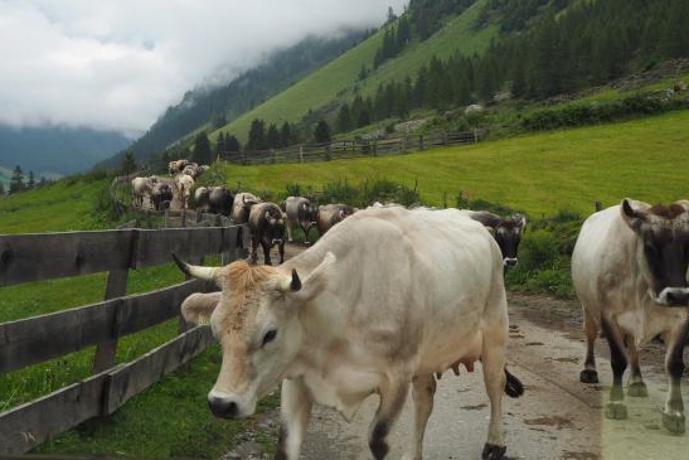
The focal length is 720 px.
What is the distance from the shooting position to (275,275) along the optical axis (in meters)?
4.28

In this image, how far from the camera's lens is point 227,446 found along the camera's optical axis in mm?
6152

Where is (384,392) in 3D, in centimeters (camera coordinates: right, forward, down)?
(26, 459, 103)

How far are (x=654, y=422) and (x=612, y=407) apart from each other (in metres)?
0.41

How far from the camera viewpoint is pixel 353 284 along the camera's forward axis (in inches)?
185

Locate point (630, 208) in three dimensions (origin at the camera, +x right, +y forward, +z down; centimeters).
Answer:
(302, 769, -23)

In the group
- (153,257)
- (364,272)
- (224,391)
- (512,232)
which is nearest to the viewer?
(224,391)

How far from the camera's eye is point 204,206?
115 ft

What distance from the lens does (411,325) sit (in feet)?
15.6

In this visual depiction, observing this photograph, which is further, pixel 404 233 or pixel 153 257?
pixel 153 257

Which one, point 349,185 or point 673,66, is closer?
point 349,185

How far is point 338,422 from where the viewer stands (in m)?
7.34

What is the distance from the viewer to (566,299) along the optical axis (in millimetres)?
16566

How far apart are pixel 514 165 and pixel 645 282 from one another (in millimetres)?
36240

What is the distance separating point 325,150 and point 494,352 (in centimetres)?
5125

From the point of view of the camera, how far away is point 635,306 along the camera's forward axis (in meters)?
7.85

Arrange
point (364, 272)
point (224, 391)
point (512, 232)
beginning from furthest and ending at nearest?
1. point (512, 232)
2. point (364, 272)
3. point (224, 391)

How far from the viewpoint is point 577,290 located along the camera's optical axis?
964cm

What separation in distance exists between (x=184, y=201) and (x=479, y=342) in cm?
3702

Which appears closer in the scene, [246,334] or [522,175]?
[246,334]

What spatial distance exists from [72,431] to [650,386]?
694 centimetres

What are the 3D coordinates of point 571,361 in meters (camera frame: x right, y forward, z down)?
(3.26, 10.49, 1.89)

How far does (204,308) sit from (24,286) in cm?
1625
